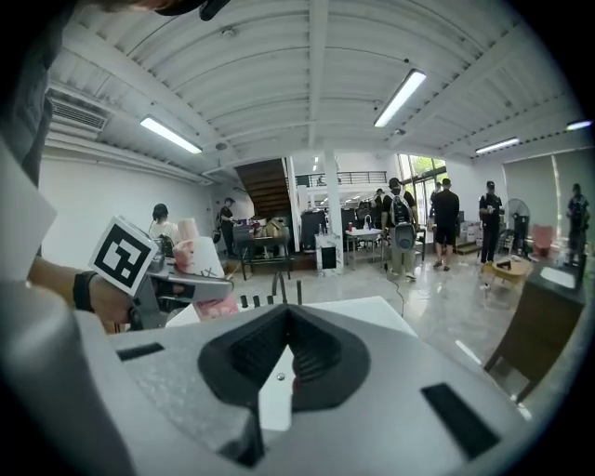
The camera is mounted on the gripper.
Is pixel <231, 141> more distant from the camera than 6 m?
no
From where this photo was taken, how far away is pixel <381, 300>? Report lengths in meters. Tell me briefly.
Pixel <381, 300> sits 0.84 m from the camera.
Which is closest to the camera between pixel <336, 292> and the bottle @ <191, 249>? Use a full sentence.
In the comparison between pixel <336, 292> and the bottle @ <191, 249>, the closer to the camera is the bottle @ <191, 249>.
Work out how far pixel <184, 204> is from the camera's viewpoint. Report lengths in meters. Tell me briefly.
The z-distance from the camera to pixel <184, 204> is 3.03 m.
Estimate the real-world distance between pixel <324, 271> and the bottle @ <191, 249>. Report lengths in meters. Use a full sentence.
A straight line from pixel <324, 271> to the bottle @ <191, 249> would be 2.66 m long.
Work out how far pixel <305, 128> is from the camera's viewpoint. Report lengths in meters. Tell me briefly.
The camera is separated from pixel <305, 128> by 2.28 m.
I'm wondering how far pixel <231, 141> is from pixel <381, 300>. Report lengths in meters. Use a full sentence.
In the real scene, pixel <381, 300> and pixel <231, 141> are separated by 3.37 m, point to point.
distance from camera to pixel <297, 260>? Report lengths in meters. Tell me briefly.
The camera sees pixel <297, 260> at a depth of 3.11 m.
